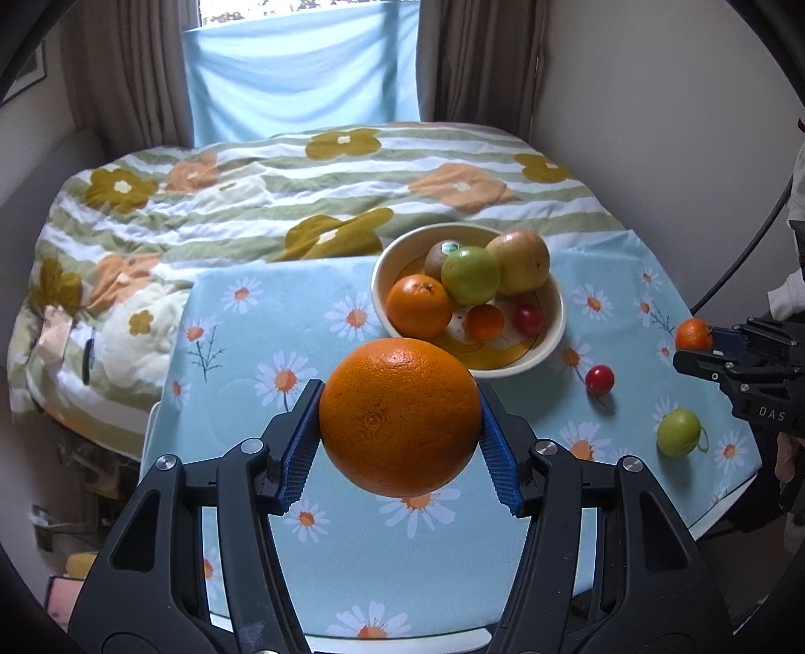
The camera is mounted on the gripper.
Query: Would a robot that picked up the orange at (401,405) and carried it to the green apple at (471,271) need to move it farther from the camera or closer to the camera?
Result: farther
Query: is the green apple farther from the camera than the light blue daisy cloth at (367,564) or closer? one word please
Result: farther
Query: Which direction in the image, down or up, should the green apple be moved toward the light blue daisy cloth at (367,564)?
Result: down
Query: Is the green apple too wide for a parallel gripper with a 0.08 m stroke? Write 1 for yes and 0 for no.
Result: 0
Query: Answer down or up: on screen, which way is the light blue daisy cloth at (367,564) from the orange at (401,405)?
Result: down
